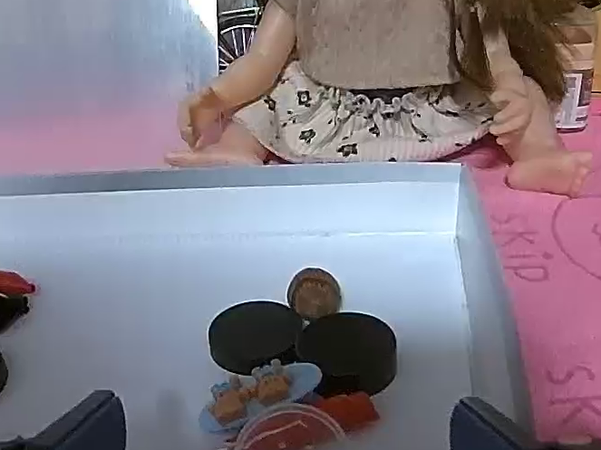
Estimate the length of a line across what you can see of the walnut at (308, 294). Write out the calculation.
Real span ≈ 1.9 cm
Endpoints: (287, 301), (339, 284)
Span in the image = √((339 - 287)² + (301 - 284)²) = 55 px
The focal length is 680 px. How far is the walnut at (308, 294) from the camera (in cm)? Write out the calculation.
Distance = focal length × real span / span in the image = 680 × 1.9 / 55 = 23.5 cm
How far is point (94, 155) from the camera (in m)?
0.38
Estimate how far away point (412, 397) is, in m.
0.20
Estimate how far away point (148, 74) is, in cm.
37.4
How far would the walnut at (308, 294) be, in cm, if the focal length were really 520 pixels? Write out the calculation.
Distance = focal length × real span / span in the image = 520 × 1.9 / 55 = 18.0 cm
